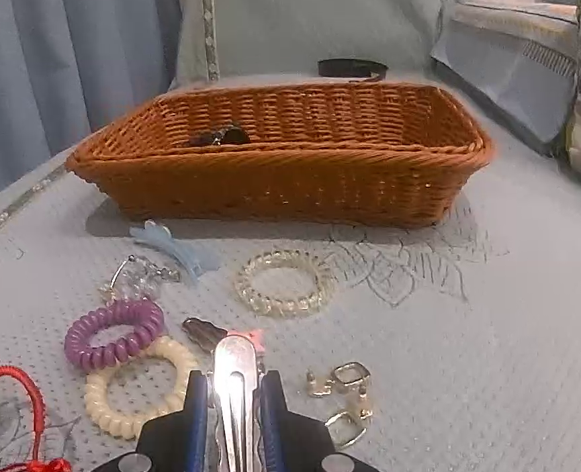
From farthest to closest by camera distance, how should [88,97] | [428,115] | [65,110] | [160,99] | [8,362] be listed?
[88,97] → [65,110] → [160,99] → [428,115] → [8,362]

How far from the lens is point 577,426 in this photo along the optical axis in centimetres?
13.1

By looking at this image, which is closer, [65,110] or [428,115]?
[428,115]

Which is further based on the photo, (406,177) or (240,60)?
(240,60)

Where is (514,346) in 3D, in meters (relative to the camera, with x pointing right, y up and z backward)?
(0.109, -0.049, -0.173)

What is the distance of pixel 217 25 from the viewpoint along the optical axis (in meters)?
1.10

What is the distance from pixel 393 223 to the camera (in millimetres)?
270

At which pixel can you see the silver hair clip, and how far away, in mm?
(236,428), 110 mm

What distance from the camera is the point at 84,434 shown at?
14.3 cm

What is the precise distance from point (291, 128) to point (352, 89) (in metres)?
0.07

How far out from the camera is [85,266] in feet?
0.83

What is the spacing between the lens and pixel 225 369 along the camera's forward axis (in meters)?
0.12

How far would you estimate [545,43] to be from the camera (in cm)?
47.6

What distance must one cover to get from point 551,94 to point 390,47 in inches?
27.08

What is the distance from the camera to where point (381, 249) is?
0.810 feet

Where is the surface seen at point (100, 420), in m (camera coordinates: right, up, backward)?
(-0.077, -0.075, -0.145)

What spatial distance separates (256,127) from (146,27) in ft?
3.03

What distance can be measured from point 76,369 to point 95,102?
0.83m
